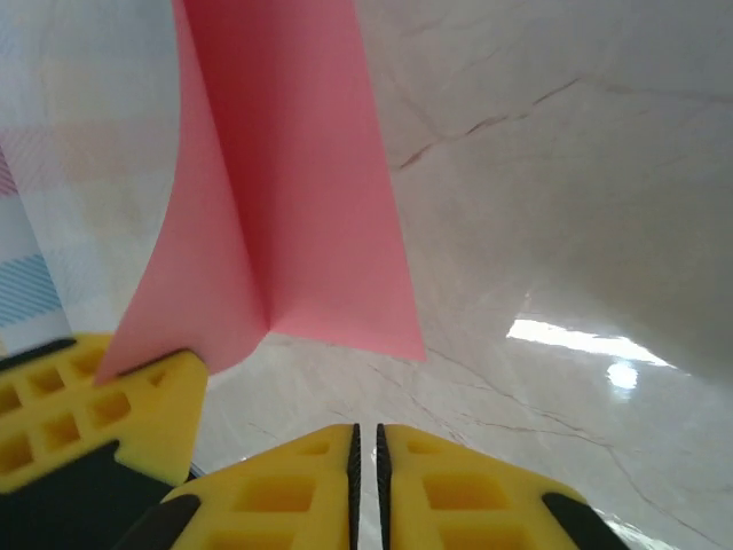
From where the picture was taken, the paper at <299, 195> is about 16.6 centimetres away.
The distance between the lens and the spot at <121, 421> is 12.4 centimetres.
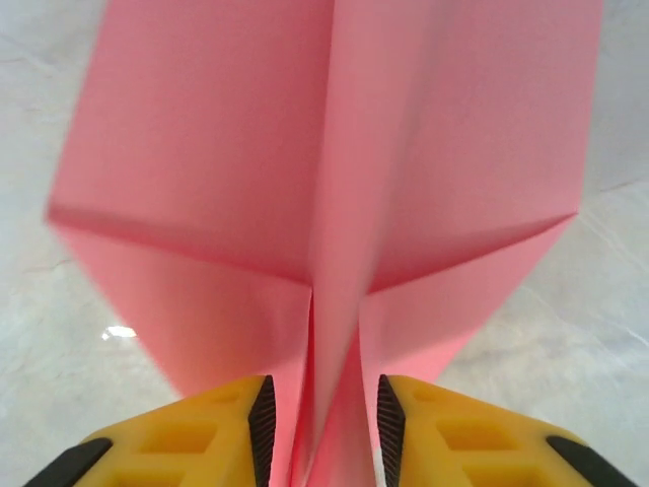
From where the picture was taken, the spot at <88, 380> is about 10.9 centimetres away.
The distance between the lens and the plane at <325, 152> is 8.7 centimetres.
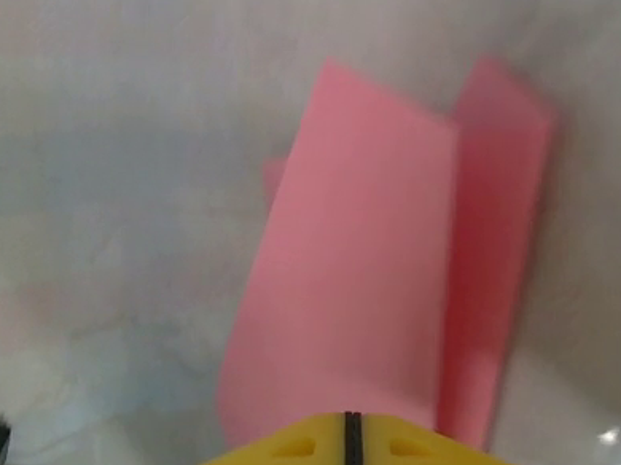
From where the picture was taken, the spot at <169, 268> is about 19.9 centimetres away.
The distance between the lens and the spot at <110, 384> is 25.2 centimetres.
